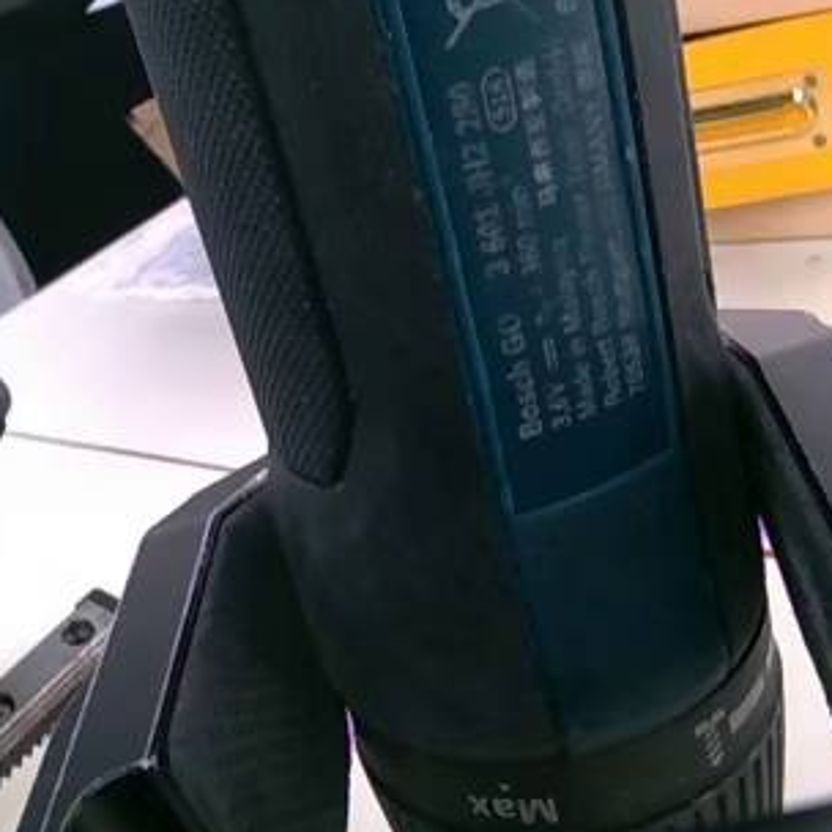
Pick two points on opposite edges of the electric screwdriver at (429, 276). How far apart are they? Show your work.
Real size ≈ 3.1 cm
Edge pixels: (228, 308), (701, 234)
Size in the image = √((701 - 228)² + (308 - 234)²) = 479 px
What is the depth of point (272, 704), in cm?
7.4
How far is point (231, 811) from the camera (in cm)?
6.5
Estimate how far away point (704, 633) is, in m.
0.075
